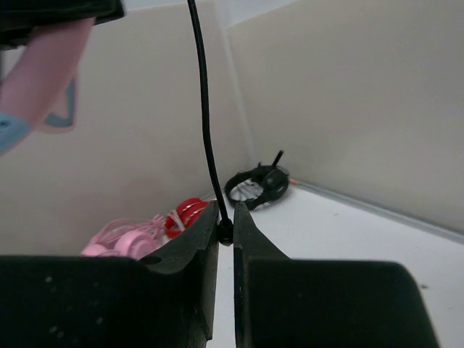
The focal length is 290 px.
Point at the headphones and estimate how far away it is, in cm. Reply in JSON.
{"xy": [271, 177], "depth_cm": 79.0}
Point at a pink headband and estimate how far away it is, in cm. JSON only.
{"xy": [42, 74], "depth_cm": 15.7}
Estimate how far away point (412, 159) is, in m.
0.604
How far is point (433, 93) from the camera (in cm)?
51.9
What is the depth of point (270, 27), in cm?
74.7
